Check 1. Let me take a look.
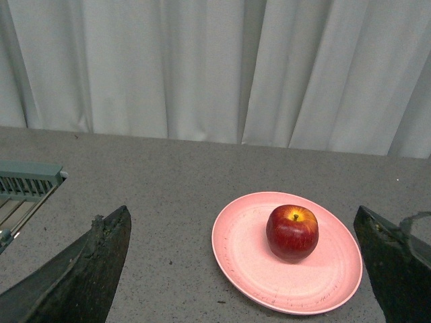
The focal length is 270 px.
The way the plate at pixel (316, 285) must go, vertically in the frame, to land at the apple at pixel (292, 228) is up.
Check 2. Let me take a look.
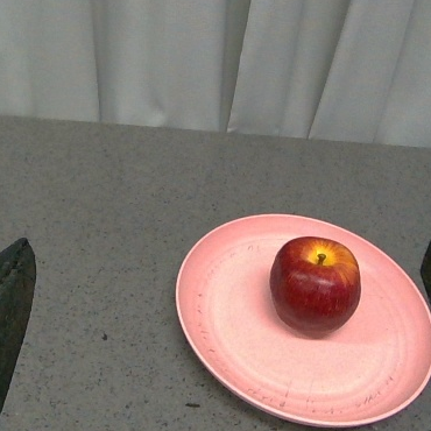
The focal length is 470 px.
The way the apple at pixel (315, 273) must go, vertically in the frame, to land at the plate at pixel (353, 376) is down.
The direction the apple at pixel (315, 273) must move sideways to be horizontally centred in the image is left.
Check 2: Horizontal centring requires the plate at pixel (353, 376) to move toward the left.
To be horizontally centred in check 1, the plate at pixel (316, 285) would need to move left.
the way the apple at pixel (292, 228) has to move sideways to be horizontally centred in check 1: left.
